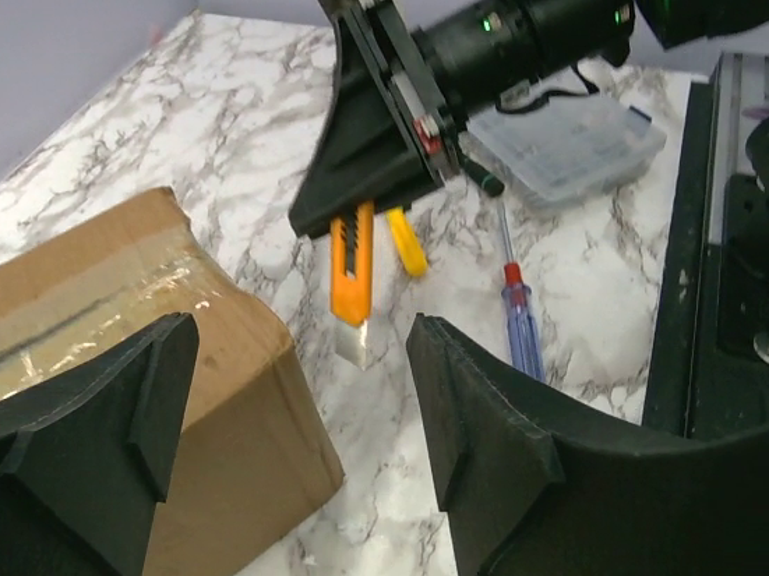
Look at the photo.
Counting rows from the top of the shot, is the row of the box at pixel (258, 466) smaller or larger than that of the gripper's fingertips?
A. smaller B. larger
B
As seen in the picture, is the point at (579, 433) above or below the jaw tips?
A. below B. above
A
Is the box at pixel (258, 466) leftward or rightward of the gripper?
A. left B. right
A
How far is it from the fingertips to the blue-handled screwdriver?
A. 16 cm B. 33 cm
B
